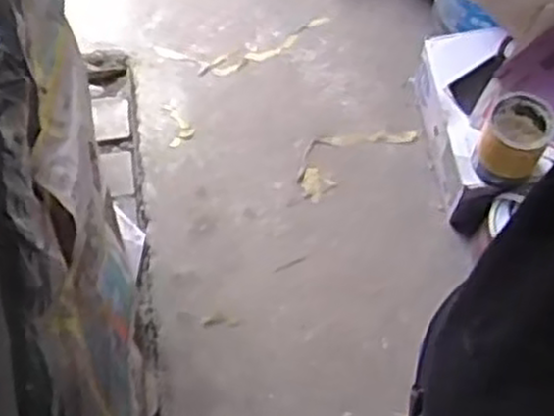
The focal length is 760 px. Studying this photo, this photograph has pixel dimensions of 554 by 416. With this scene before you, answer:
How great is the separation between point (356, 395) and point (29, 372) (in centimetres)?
83.9

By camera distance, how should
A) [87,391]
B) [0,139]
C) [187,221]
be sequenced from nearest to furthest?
[0,139] < [87,391] < [187,221]

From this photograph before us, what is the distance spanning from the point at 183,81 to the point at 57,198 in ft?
2.889

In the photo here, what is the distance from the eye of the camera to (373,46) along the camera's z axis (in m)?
1.779

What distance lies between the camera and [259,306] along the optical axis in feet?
4.860

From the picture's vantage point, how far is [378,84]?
1.741 metres

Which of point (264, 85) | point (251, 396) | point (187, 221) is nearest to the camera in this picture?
point (251, 396)

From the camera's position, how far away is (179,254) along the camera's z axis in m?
1.518

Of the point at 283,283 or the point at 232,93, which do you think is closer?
the point at 283,283

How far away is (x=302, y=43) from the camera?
176.9cm

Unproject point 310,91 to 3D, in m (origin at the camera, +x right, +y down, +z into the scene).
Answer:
(0.075, -0.260, 1.714)

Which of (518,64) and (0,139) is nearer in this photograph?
(0,139)

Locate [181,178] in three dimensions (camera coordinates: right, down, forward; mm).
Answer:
(-197, -62, 1579)

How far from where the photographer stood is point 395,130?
1675mm

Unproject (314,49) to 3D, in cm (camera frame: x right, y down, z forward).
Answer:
(8.6, -36.5, 176.6)

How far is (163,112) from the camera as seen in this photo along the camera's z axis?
5.474 feet

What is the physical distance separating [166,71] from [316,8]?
39.2cm

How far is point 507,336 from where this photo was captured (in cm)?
38.2

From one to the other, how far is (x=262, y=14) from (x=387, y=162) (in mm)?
476

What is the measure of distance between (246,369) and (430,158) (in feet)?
1.951

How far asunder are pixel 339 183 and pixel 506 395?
4.117 feet

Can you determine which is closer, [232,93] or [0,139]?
[0,139]

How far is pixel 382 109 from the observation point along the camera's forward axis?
1705mm
